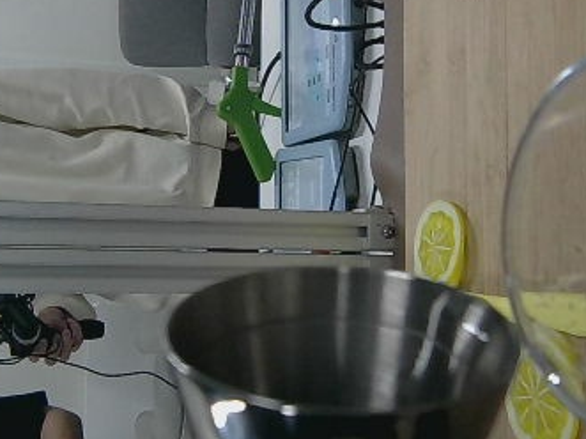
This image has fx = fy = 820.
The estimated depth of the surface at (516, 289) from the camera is 15.6 cm.
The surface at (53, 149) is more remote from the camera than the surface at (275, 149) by 28.2 cm.
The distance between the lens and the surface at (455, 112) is 53.0 cm.
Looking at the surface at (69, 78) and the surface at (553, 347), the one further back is the surface at (69, 78).
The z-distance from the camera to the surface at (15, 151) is 146.5 cm.
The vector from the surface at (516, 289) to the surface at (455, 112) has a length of 38.8 cm.
